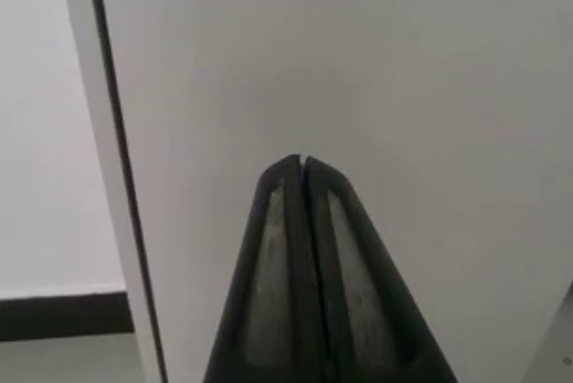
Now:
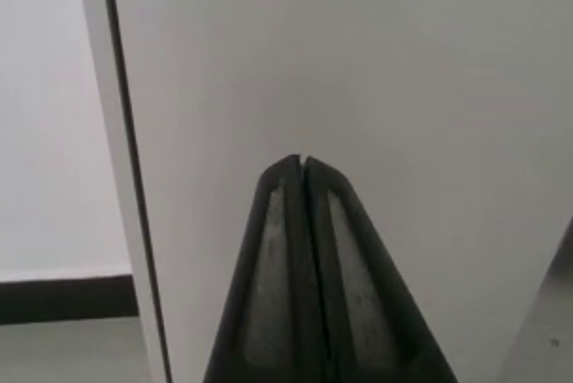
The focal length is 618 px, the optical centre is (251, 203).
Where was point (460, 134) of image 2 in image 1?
[476, 161]
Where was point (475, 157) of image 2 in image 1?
[491, 184]
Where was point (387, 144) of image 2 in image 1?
[398, 171]
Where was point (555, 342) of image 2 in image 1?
[567, 361]
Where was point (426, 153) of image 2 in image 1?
[440, 180]
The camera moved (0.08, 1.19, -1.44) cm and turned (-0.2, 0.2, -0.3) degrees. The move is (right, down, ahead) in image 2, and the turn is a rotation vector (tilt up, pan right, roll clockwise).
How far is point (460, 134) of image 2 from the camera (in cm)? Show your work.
Same point in image 1: (476, 161)
Lens distortion: small
Without the rotation = (476, 161) rotated by (0.2, -0.2, 0.3) degrees = (474, 160)
Shift in y = 160 - 134 = 26 px
Pixels from centre = 160 - 203 = -43 px
Depth = (focal length * move down - pixels from centre * move ahead) / shift = (618 * 1.19 - (-43) * (-1.44)) / 26 = (735.42 - 61.92) / 26 = 673.5 / 26 = 25.9 cm
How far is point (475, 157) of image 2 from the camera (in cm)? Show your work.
Same point in image 1: (491, 184)
Lens distortion: small
Without the rotation = (491, 184) rotated by (0.2, -0.2, 0.3) degrees = (489, 183)
Shift in y = 183 - 157 = 26 px
Pixels from centre = 183 - 203 = -20 px
Depth = (focal length * move down - pixels from centre * move ahead) / shift = (618 * 1.19 - (-20) * (-1.44)) / 26 = (735.42 - 28.8) / 26 = 706.62 / 26 = 27.2 cm
